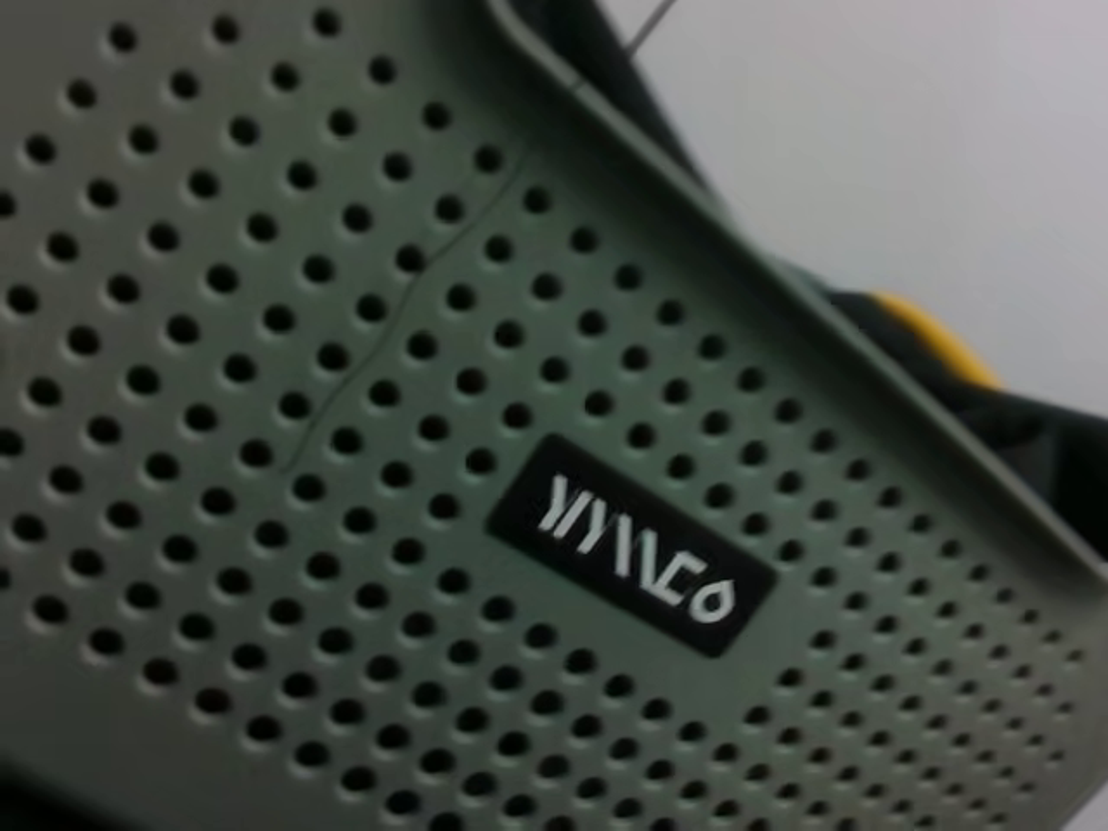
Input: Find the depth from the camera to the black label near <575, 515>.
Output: I'd estimate 18.0 centimetres.
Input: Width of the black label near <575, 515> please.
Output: It measures about 2.0 centimetres.
